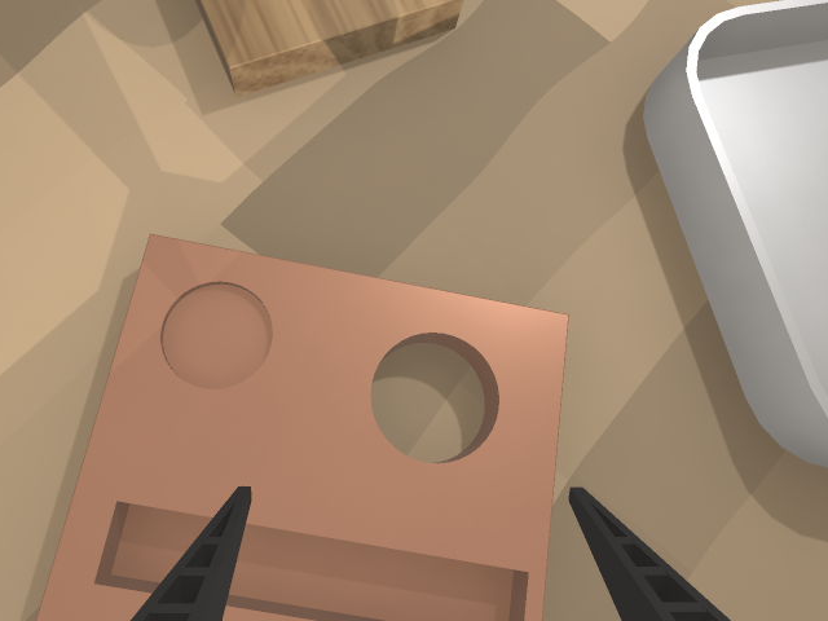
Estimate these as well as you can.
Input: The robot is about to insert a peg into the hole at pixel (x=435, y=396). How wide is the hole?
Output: 4.3 cm
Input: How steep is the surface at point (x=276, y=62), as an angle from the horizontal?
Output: 90 degrees
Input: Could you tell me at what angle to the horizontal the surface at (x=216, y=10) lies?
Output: 0 degrees
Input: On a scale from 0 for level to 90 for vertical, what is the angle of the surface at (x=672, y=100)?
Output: 90 degrees
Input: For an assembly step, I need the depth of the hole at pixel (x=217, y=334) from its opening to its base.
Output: 0.3 cm
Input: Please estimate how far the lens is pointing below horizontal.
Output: 73 degrees
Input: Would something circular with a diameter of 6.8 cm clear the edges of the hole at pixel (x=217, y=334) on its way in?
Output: no
